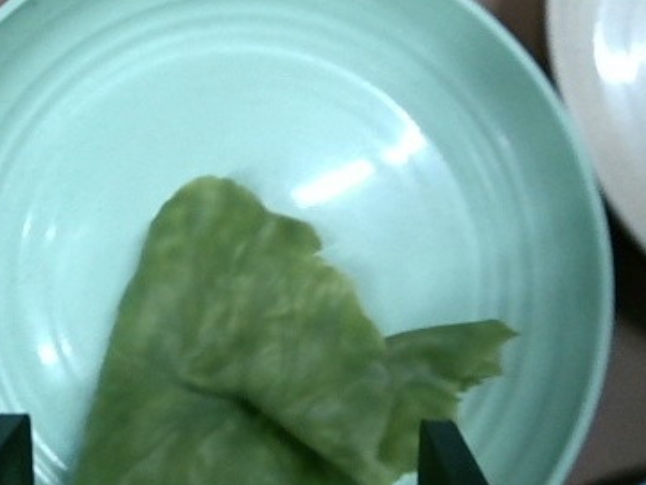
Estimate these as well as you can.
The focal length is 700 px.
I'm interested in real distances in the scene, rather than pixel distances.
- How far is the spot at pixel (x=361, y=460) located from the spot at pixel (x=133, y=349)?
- 6.8 centimeters.
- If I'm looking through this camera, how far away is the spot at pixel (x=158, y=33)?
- 20.2 centimeters.
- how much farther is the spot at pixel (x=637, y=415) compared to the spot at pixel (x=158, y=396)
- 4.6 centimeters.
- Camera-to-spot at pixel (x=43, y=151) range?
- 19.5 centimeters.
